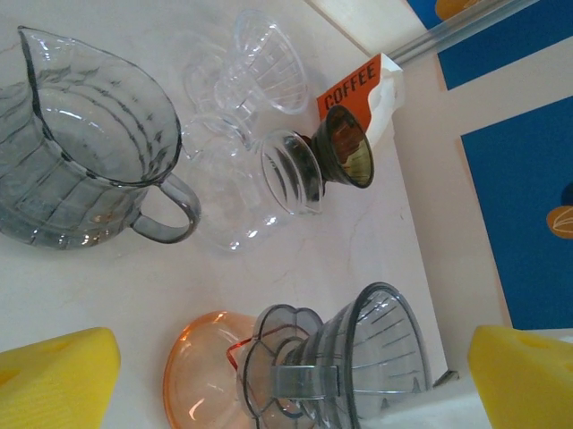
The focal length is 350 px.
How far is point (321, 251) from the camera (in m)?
0.462
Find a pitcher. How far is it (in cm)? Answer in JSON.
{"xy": [90, 130], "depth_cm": 26.4}
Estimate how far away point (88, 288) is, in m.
0.236
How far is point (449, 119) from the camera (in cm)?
78.0
